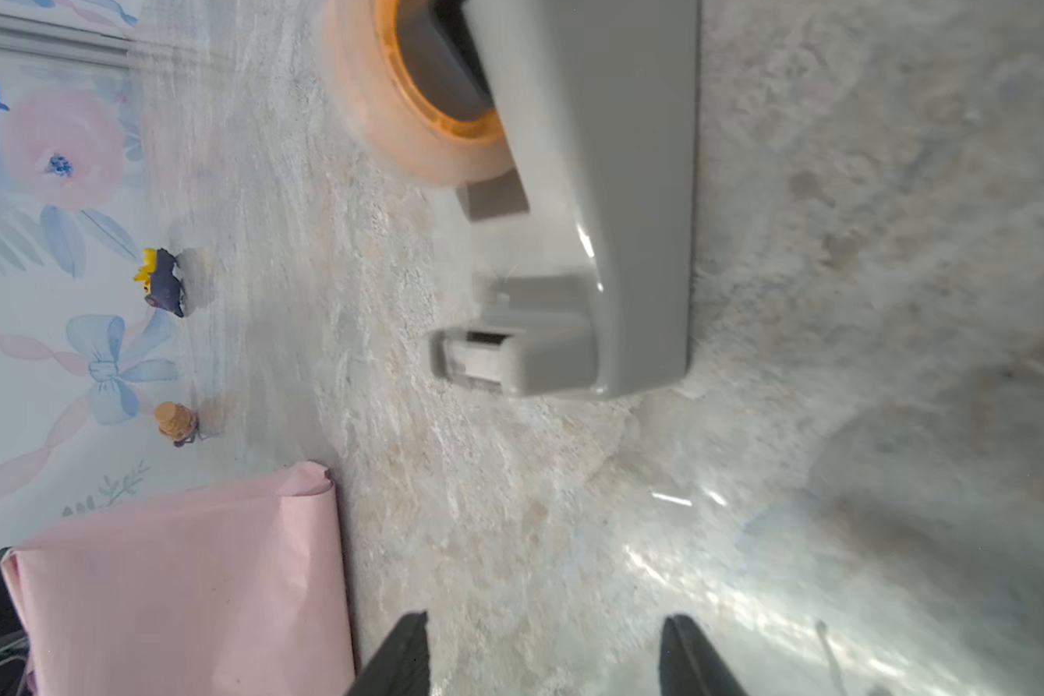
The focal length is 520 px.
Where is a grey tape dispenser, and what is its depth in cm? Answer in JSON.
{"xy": [590, 160], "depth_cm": 9.4}
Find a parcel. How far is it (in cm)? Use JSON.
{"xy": [184, 607], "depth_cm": 26.0}
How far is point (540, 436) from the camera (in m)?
0.166
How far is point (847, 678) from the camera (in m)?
0.105
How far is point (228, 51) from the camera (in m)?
0.347
